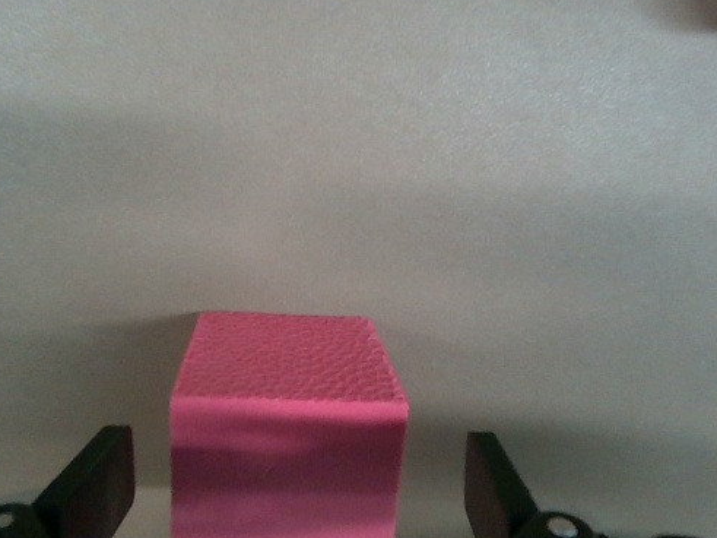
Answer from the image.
Q1. How should the TCP move, along its own three axes, to reach the pink block at 291,408? Measure in centimeters.
A1. 0.1 cm to the left, 2.4 cm up and 2.3 cm back

